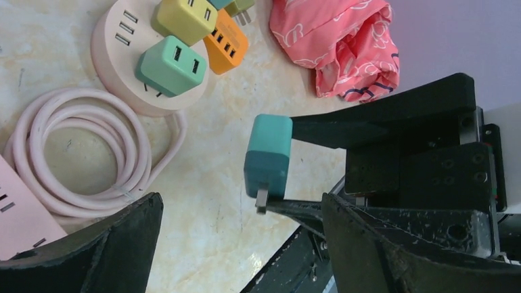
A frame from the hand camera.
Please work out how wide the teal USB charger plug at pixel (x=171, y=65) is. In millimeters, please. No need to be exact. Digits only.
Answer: 46
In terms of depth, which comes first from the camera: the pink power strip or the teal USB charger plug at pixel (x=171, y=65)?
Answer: pink power strip
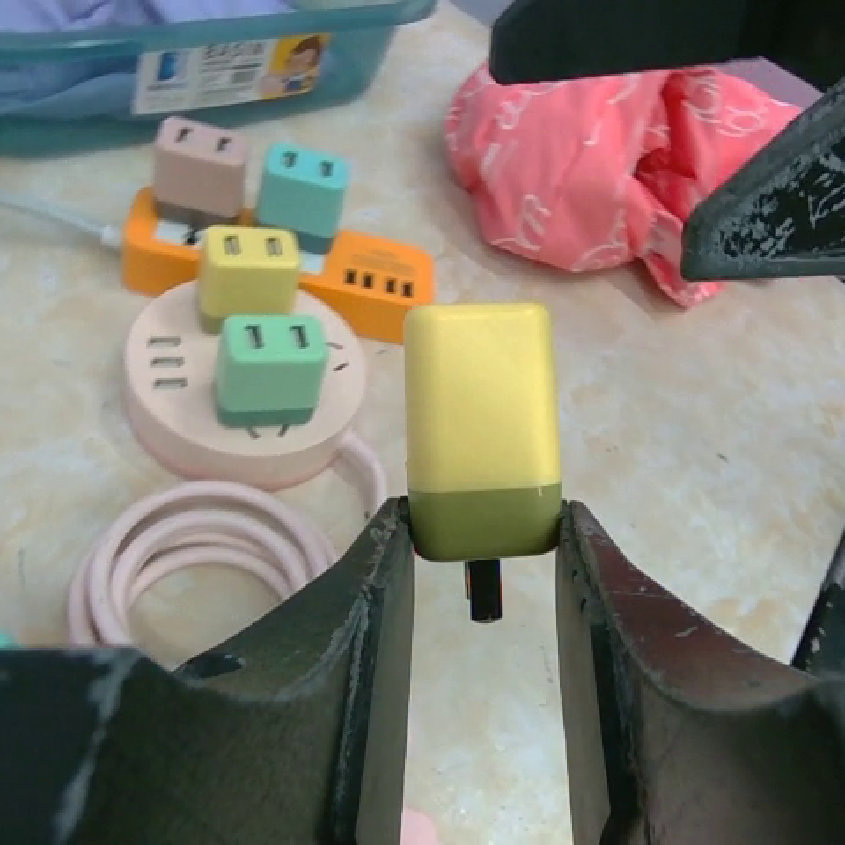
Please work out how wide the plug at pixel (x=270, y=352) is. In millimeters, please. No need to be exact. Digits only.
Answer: 42
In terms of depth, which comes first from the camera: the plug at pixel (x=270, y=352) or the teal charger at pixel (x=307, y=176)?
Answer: plug
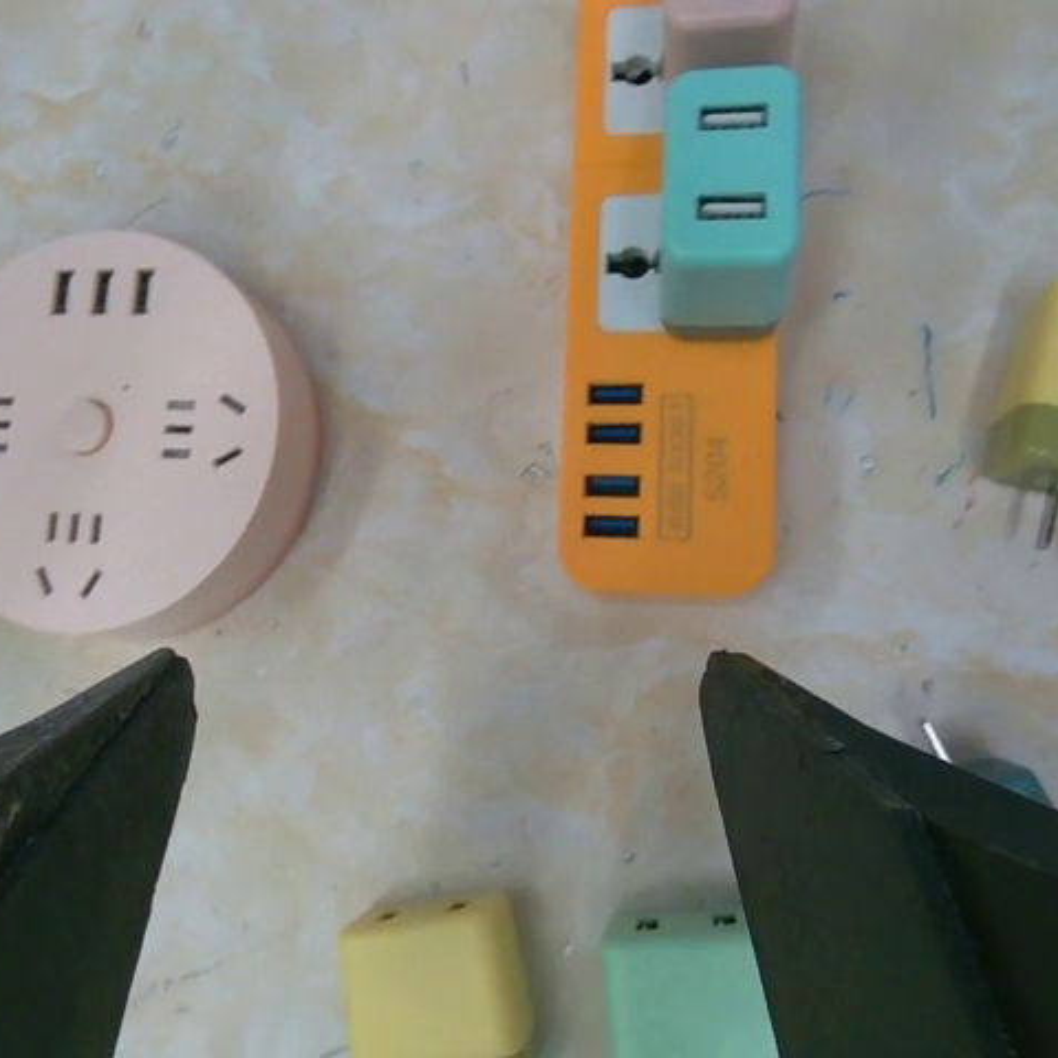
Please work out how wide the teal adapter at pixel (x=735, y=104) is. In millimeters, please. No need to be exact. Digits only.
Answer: 25
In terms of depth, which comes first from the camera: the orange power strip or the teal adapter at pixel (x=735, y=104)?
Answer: teal adapter
